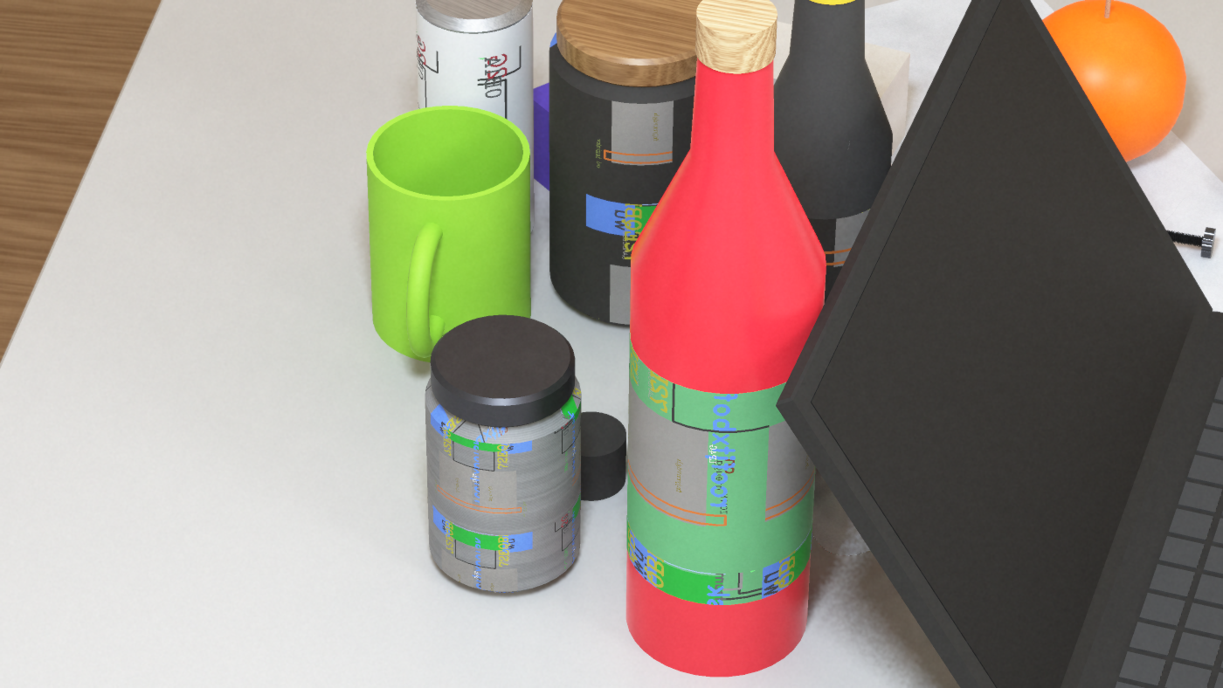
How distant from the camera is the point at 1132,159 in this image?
1.865 meters

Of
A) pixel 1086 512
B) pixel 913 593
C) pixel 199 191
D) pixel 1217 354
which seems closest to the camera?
pixel 913 593

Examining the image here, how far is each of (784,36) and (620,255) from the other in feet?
0.623

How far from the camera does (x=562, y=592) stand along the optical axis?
1.629 meters

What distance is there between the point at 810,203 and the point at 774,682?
20.6 cm

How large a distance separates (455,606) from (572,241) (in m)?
0.208

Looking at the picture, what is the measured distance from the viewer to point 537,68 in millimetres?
1936

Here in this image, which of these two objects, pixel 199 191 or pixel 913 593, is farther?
pixel 199 191

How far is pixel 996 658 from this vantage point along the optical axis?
1.520 metres

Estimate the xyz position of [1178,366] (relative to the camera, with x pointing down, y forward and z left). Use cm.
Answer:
(1.0, 172.2, -25.2)

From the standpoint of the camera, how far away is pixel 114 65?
130.63 inches

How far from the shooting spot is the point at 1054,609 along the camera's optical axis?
1569 millimetres

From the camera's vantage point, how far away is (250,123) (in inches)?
74.66

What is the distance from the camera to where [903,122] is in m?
1.884

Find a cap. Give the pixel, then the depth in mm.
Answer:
(602, 456), 1660 mm

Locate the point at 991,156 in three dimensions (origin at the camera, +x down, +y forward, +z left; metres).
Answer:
(-0.079, 1.629, -0.160)

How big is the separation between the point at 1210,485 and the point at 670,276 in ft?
1.035

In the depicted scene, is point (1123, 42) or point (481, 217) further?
point (1123, 42)
